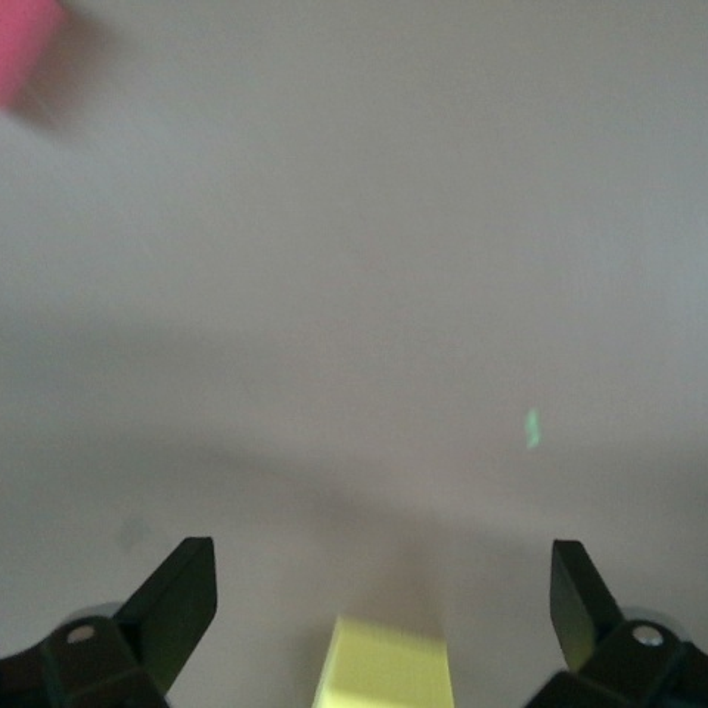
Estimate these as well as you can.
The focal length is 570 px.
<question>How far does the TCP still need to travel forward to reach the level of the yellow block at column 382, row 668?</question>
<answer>10.7 centimeters</answer>
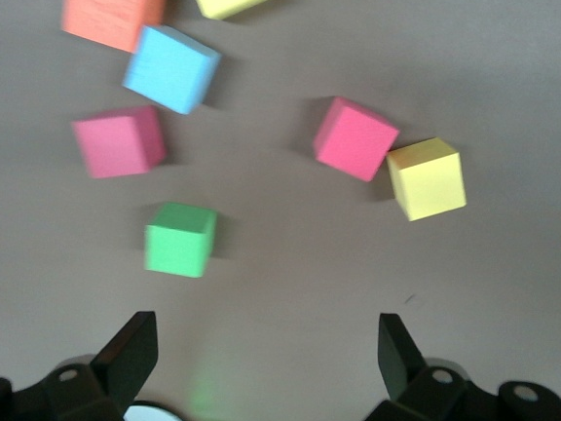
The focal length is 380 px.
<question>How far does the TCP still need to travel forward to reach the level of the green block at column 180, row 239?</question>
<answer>25.6 centimeters</answer>
